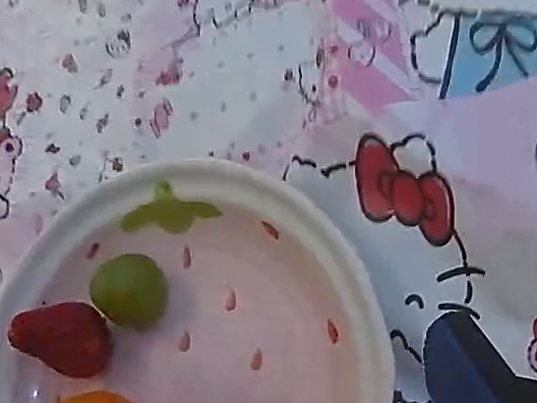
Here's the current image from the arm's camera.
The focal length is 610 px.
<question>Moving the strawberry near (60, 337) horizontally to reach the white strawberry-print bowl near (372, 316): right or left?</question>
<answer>Right</answer>
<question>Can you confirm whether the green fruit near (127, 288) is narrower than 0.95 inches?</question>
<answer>No</answer>
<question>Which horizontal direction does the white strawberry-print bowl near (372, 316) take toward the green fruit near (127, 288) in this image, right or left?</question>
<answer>Left</answer>
